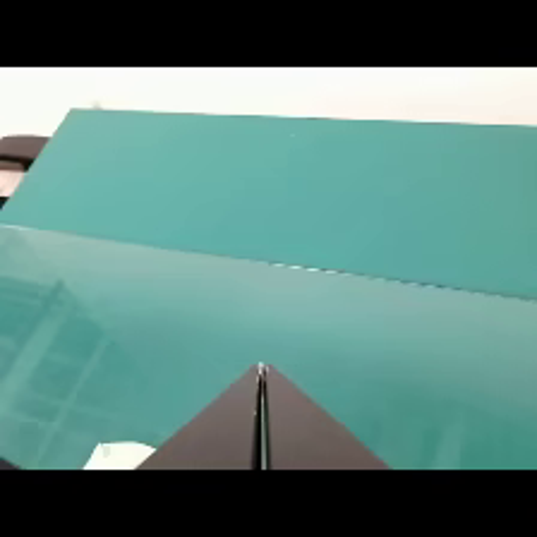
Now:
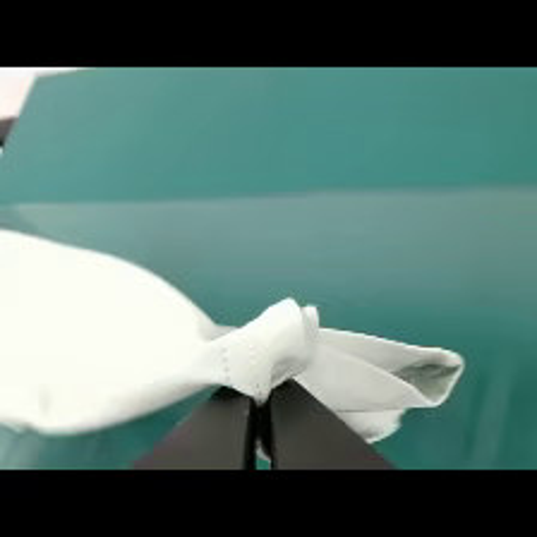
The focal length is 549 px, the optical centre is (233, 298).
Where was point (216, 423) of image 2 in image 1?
on the gripper
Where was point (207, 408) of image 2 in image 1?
on the gripper
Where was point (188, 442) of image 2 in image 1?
on the gripper
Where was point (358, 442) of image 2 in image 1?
on the gripper
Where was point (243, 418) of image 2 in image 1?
on the gripper
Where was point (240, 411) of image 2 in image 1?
on the gripper
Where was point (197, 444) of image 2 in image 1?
on the gripper
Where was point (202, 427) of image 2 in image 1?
on the gripper
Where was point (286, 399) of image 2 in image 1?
on the gripper
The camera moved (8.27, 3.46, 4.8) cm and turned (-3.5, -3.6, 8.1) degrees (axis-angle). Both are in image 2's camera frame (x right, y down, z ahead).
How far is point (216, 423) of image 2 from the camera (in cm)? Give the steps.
Same point in image 1: it moves with the camera, so can't triangulate
Estimated depth ≈ 12.3 cm
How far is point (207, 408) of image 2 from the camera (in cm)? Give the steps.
Same point in image 1: it moves with the camera, so can't triangulate
Estimated depth ≈ 13.2 cm
